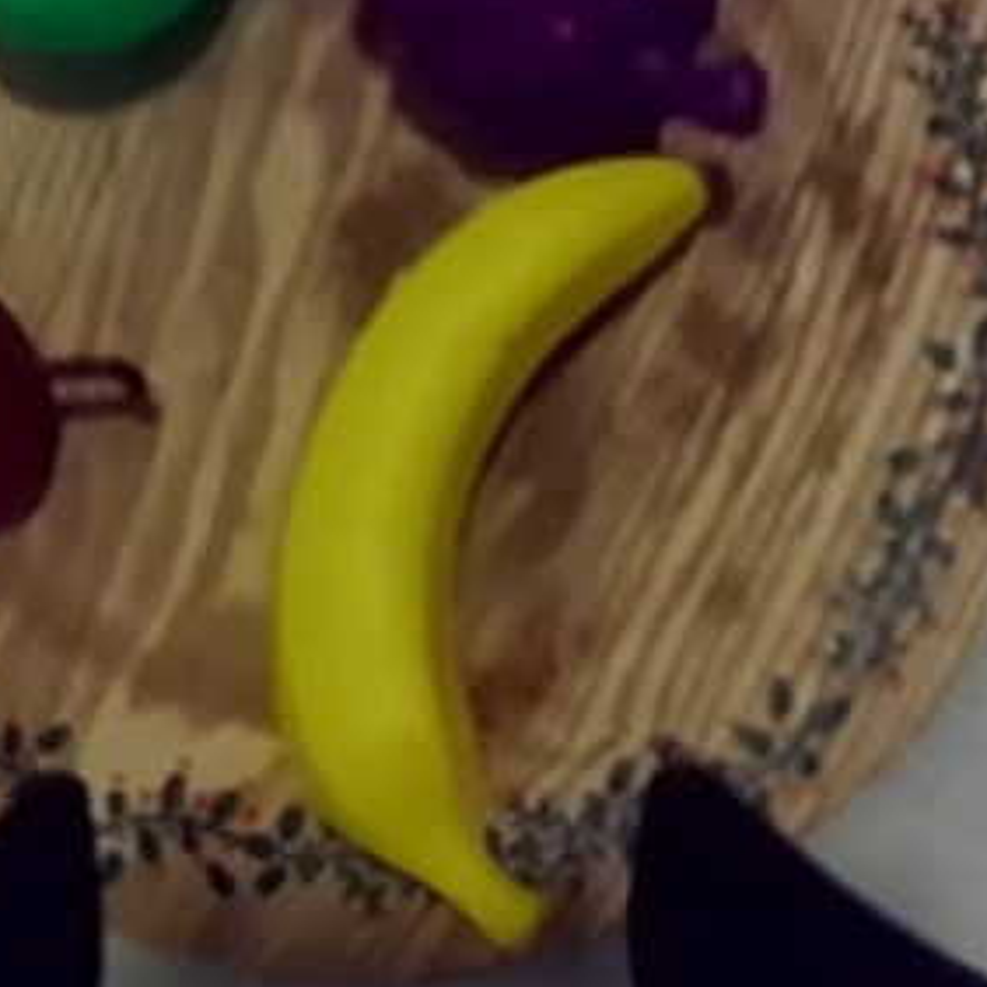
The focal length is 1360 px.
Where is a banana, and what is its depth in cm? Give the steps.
Position in the image: (554, 246)
Endpoints: (383, 858), (537, 179)
Size in the image = √((537 - 383)² + (858 - 179)²) = 696 px
Actual size ≈ 14.1 cm
Distance = focal length × actual size / size in the image = 1360 × 14.1 / 696 = 27.6 cm
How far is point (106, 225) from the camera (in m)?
0.32
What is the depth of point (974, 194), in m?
0.27
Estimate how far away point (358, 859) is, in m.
0.28
